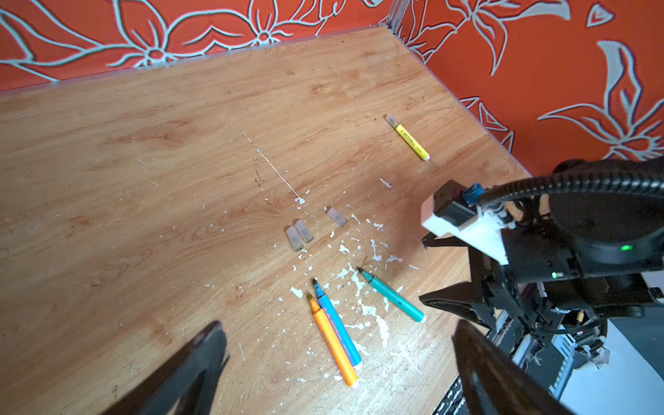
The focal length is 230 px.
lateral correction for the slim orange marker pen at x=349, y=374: right
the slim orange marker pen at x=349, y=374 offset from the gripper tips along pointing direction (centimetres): 11
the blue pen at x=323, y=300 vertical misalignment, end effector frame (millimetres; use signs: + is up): -183
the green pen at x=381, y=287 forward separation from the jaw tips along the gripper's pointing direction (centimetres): 21
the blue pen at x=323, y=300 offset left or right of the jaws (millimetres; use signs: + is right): -16
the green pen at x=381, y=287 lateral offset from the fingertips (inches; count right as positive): 3
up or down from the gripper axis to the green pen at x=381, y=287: down
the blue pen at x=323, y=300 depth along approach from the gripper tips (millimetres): 178
